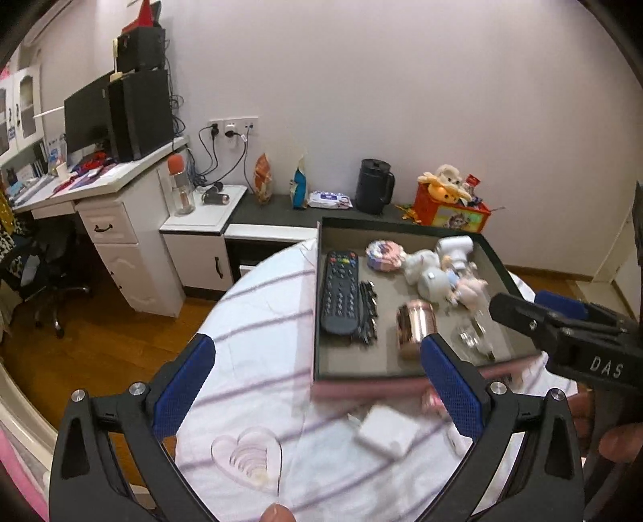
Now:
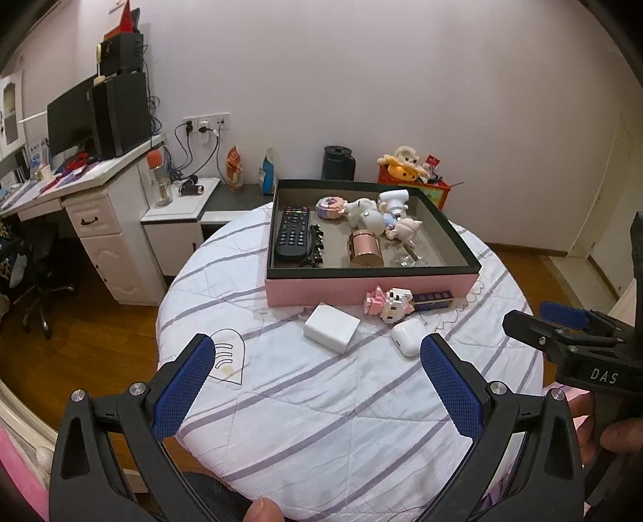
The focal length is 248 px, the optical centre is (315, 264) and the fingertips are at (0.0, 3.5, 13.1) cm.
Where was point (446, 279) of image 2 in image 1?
[512, 366]
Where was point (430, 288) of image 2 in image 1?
[493, 375]
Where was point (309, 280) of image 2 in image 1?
[364, 383]
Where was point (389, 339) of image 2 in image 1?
[444, 437]
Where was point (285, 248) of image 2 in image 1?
[332, 321]
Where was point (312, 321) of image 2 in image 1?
[366, 430]
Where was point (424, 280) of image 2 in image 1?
[488, 369]
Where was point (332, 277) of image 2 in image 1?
[392, 379]
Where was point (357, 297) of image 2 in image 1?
[417, 392]
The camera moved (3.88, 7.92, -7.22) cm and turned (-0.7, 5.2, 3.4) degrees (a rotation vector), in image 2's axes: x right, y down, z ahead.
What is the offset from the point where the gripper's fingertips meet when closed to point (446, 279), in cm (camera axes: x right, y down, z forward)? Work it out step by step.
Same point in image 1: (512, 366)
Lens distortion: too large to triangulate
Depth by eye ≈ 28.6 cm
Right of the camera ≈ 16.9 cm
Down from the camera ≈ 2.0 cm
From the fingertips = (right, down, depth) - fingertips = (16.9, 2.0, 28.6) - (0.0, 3.5, 13.1) = (16.9, -1.5, 15.5) cm
Between the fingers? no
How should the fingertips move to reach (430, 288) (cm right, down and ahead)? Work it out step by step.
Same point in image 1: (493, 375)
Lens distortion: too large to triangulate
Depth by eye ≈ 29.2 cm
Right of the camera ≈ 14.7 cm
Down from the camera ≈ 3.1 cm
From the fingertips = (right, down, depth) - fingertips = (14.7, 3.1, 29.2) - (0.0, 3.5, 13.1) = (14.7, -0.4, 16.1) cm
Between the fingers? no
